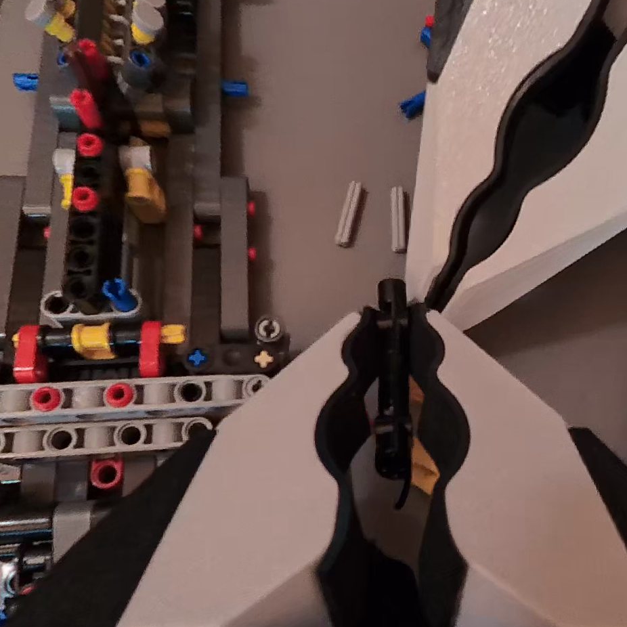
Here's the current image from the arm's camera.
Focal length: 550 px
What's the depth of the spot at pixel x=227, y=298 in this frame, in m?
about 0.166 m
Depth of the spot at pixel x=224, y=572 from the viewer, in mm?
about 70 mm
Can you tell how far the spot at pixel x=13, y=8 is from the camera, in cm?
about 22.7 cm
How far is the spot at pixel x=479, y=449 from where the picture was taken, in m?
about 0.086 m
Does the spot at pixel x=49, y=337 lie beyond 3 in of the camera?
yes
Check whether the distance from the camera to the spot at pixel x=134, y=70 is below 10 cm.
no
